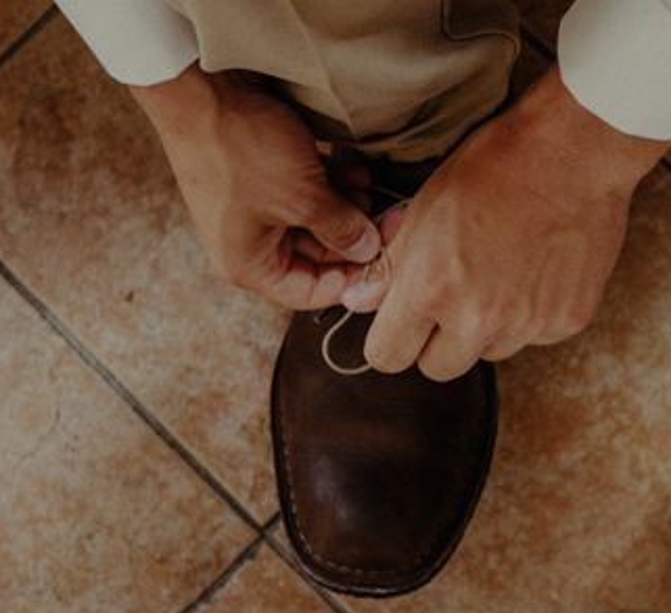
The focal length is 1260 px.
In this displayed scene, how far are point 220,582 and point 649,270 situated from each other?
0.34 meters

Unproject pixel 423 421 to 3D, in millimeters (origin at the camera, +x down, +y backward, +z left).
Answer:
(67, -729, -51)

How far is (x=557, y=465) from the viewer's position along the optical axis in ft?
2.58

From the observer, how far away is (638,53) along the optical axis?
0.52m

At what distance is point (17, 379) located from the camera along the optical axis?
81cm

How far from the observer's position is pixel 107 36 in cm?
59

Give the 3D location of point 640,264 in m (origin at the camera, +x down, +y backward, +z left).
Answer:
(-0.03, -0.81, -0.20)

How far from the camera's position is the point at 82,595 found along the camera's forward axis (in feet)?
2.56

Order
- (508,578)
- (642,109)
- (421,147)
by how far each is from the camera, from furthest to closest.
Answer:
(508,578) > (421,147) > (642,109)

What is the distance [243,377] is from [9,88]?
25 cm

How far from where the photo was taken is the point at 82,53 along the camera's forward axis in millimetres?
853

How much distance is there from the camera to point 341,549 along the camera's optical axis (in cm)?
73

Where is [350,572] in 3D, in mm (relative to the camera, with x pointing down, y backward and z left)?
(157, -736, -9)

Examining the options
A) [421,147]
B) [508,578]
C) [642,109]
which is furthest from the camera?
[508,578]

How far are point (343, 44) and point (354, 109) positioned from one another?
0.18ft

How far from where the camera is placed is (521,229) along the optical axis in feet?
1.97

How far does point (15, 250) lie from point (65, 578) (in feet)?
0.70

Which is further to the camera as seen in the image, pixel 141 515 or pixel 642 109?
pixel 141 515

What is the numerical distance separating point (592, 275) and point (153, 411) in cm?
31

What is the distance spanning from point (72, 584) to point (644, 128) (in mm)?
452

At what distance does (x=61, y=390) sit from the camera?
0.81 meters

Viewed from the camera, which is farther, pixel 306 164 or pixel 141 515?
pixel 141 515

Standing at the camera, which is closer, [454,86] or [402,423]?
[454,86]
